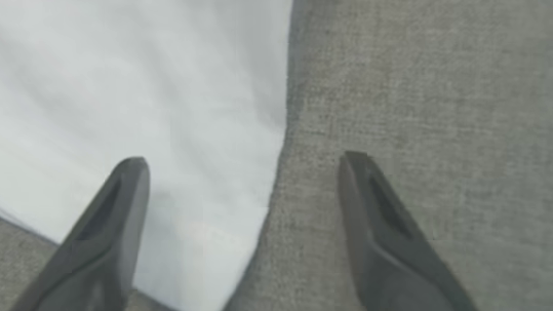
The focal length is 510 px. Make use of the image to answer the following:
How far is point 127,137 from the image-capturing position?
0.386 ft

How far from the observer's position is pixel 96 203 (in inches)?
3.50

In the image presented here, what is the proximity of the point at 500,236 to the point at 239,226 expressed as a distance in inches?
1.93

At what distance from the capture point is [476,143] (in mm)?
101

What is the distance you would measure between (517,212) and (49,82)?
10.9 centimetres

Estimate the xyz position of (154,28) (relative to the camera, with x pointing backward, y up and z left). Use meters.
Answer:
(-0.117, 0.030, 0.029)

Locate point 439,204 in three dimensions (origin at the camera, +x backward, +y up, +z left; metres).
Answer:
(-0.099, -0.009, -0.031)

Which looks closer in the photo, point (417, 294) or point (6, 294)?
point (417, 294)

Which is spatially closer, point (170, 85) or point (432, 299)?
point (432, 299)

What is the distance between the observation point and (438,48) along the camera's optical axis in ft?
0.357

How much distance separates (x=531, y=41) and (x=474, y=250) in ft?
0.143

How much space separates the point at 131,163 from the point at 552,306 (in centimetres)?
7.8

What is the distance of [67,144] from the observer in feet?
0.397

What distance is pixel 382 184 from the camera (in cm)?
9.6

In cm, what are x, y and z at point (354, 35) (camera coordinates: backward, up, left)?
(-11.5, 2.7, -1.8)

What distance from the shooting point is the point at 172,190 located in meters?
0.113

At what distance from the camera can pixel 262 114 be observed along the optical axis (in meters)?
0.110

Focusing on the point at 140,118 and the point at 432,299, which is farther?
the point at 140,118

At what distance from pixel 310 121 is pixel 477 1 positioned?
0.144 feet

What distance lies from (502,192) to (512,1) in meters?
0.041

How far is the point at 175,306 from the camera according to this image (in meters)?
0.103
